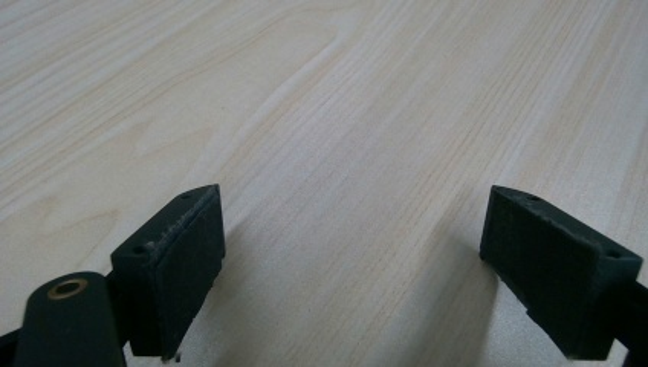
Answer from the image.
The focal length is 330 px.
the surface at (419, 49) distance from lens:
5.8 in
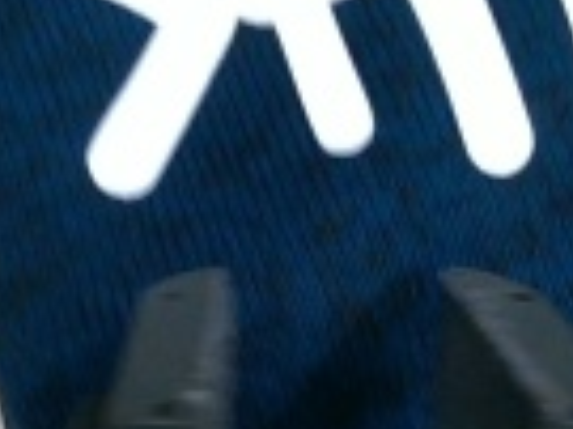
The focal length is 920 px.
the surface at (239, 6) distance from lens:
5.7 in
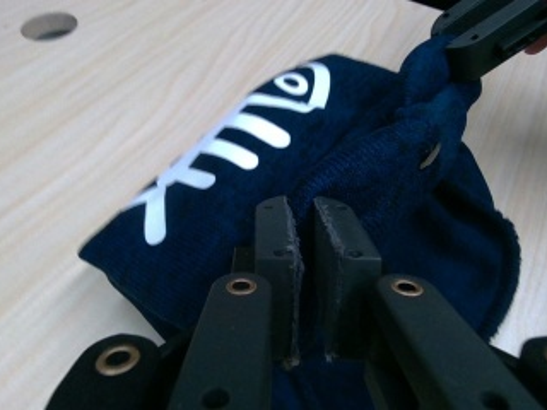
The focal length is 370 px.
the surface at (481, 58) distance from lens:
6.5 in
